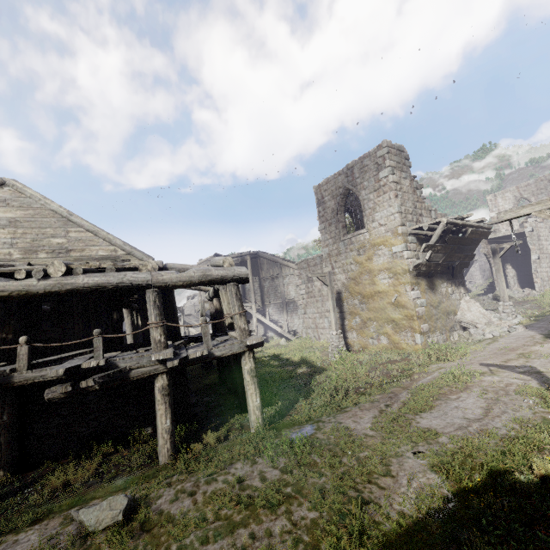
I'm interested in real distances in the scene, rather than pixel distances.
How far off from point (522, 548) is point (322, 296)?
17887 mm

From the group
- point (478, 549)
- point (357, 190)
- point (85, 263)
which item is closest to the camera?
point (478, 549)

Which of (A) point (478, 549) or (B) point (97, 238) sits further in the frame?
(B) point (97, 238)

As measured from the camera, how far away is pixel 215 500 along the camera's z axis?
4.87 meters

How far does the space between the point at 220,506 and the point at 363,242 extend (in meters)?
14.3

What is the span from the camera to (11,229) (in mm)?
9023

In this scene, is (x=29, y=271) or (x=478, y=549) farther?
(x=29, y=271)

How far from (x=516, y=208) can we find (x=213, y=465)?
8.22 metres

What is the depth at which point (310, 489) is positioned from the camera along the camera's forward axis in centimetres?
490

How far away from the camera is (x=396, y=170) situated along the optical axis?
592 inches

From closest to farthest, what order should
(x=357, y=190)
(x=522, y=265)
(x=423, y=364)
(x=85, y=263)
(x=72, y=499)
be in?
(x=72, y=499) → (x=85, y=263) → (x=423, y=364) → (x=357, y=190) → (x=522, y=265)

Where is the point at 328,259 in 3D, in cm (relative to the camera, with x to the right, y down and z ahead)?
(367, -109, 1880)

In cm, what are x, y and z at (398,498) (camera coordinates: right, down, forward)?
(204, 368, 454)

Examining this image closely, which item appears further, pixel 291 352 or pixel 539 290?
pixel 539 290

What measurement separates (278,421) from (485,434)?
17.1 ft

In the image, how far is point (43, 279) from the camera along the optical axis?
280 inches

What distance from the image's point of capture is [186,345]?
9758 millimetres

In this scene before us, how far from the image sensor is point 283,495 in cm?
499

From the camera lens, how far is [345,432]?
6727 mm

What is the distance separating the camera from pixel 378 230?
15.4 metres

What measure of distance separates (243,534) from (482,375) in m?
9.03

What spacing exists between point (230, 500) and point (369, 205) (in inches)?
587

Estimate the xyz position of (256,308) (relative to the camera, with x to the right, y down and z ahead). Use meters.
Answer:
(-2.08, 3.72, 30.92)
